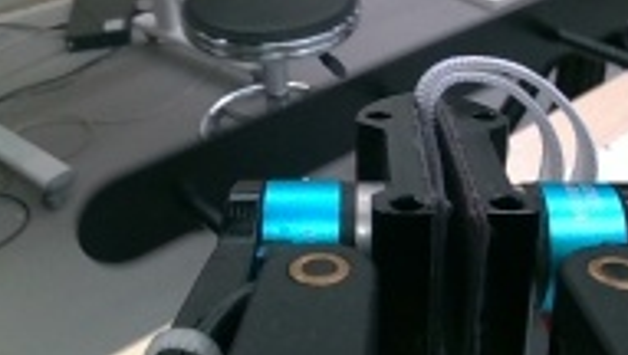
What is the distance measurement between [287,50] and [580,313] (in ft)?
3.74

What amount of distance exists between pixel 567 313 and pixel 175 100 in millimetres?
1868

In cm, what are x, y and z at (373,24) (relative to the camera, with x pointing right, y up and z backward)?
(18.7, 47.5, -217.9)

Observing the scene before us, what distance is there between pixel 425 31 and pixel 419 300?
82.95 inches

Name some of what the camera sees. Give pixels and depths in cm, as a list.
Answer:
- crossbar [290, 152]: 18.9 cm

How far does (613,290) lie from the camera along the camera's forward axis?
0.218ft

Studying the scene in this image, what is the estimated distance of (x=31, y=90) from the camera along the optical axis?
1977 millimetres

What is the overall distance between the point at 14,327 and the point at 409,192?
1.35m

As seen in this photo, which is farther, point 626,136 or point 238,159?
point 626,136

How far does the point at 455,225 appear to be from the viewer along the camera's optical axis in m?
0.09

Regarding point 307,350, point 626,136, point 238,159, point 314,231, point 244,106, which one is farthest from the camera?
point 244,106

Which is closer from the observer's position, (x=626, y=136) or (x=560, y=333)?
(x=560, y=333)

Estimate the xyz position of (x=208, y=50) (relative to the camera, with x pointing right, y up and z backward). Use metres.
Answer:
(-0.178, 0.219, -1.228)

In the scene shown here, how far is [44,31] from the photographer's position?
2.27 metres

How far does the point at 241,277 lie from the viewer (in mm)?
79

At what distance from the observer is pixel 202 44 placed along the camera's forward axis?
1227mm

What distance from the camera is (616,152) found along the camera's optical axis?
0.48 m

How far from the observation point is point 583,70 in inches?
54.04
